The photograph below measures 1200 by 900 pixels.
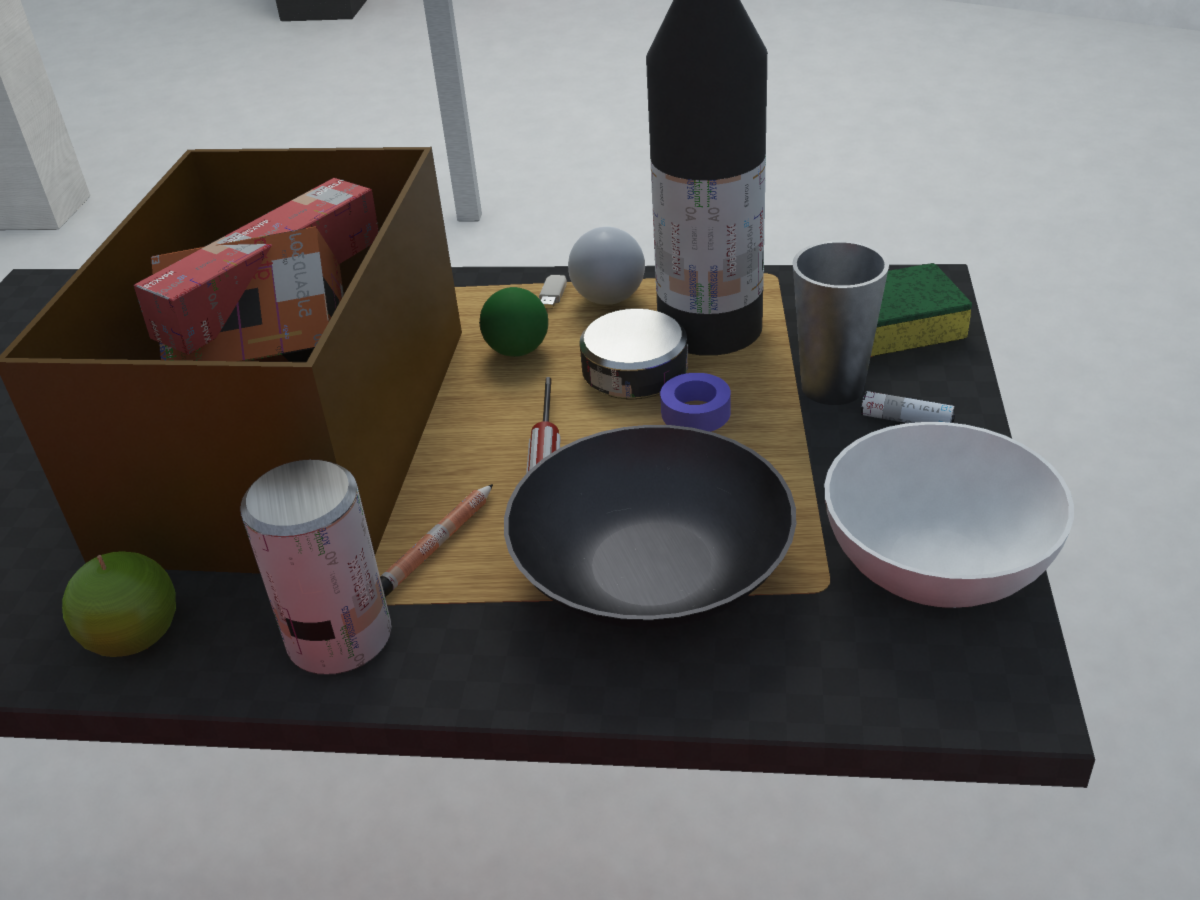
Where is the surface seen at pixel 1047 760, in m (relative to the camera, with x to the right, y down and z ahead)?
(0.245, 0.170, 0.662)

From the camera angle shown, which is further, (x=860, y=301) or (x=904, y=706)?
(x=860, y=301)

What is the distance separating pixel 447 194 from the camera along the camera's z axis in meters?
2.609

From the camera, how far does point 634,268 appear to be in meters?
1.020

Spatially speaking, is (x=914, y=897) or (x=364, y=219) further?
(x=914, y=897)

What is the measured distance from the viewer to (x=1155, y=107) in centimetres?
271.4

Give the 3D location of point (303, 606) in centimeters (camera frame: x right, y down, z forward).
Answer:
(-17.1, 9.0, 69.7)

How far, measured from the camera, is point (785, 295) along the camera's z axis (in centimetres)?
105.1

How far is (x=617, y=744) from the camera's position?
2.274 feet

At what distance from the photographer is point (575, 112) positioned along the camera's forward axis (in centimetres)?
291.2

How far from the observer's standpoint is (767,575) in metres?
0.714

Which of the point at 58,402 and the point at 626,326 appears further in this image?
the point at 626,326

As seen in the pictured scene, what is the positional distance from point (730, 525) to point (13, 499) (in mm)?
532

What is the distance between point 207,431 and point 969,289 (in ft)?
2.118

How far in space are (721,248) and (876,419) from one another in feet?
0.574

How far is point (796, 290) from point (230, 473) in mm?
415

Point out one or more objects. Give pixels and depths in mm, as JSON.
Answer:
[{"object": "can", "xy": [633, 353], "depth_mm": 931}]

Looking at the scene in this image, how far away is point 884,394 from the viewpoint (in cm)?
89.8
